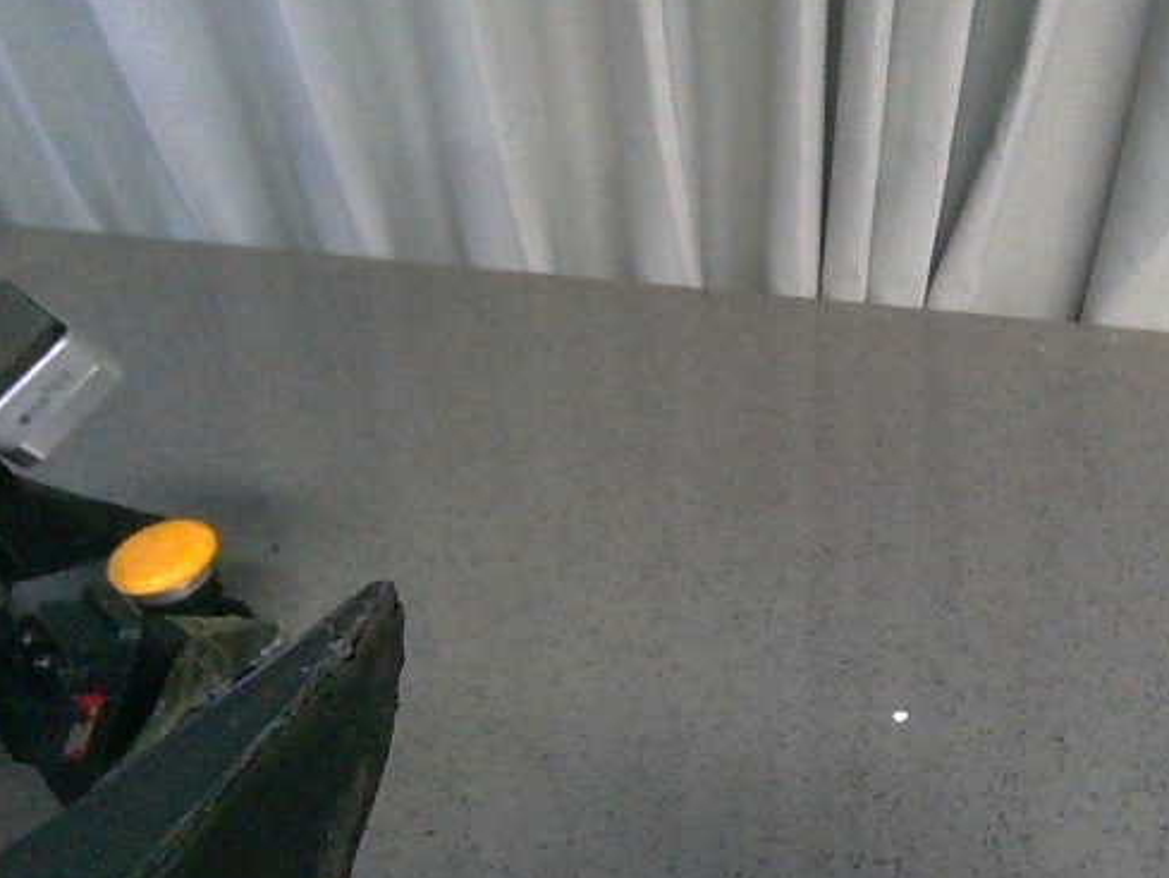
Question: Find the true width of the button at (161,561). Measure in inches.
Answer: 1.5in

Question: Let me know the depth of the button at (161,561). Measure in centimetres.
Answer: 35.2cm

